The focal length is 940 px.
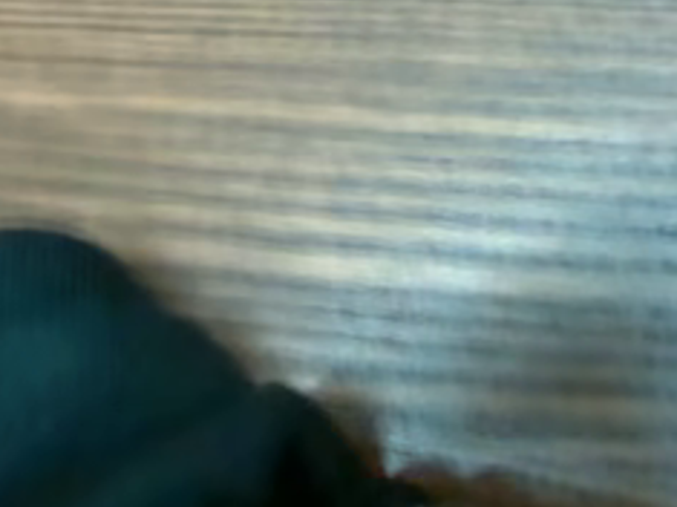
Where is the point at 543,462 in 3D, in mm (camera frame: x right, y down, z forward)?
(25, 25, 115)

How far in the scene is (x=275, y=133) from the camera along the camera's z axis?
13.3 cm

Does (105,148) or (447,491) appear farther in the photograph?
(105,148)

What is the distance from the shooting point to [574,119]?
0.406 feet

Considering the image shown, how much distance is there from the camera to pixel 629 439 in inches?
4.47

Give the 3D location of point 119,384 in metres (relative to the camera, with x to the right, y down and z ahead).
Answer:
(-0.028, 0.017, 0.121)

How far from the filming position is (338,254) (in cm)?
12.7

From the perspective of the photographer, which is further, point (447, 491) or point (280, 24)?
point (280, 24)

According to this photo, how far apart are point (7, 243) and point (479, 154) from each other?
6.7cm

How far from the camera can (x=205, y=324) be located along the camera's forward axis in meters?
0.129

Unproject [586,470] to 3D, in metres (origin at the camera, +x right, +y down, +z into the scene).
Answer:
(0.030, 0.026, 0.114)

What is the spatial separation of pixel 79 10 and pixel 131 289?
48mm

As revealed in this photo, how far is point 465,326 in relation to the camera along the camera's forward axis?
0.121 m

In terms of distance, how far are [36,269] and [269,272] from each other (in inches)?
1.26

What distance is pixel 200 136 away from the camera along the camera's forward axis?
0.136 metres

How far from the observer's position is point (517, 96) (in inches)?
4.97

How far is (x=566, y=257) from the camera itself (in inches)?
4.73

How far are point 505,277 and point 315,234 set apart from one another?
0.026 m

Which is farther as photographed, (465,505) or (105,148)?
(105,148)
